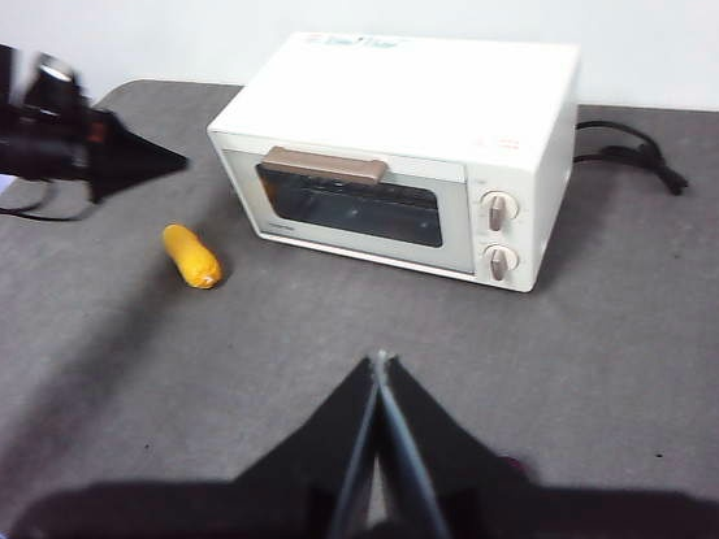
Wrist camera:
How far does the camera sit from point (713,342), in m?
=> I'd estimate 0.585m.
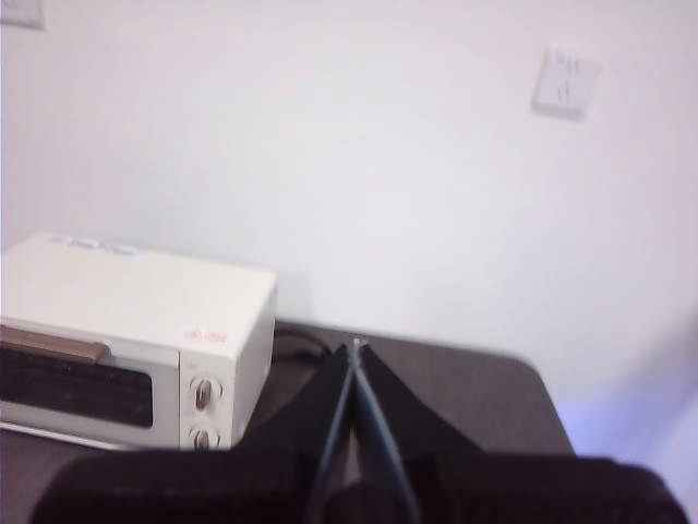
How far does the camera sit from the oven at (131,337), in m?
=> I'd estimate 0.541m.
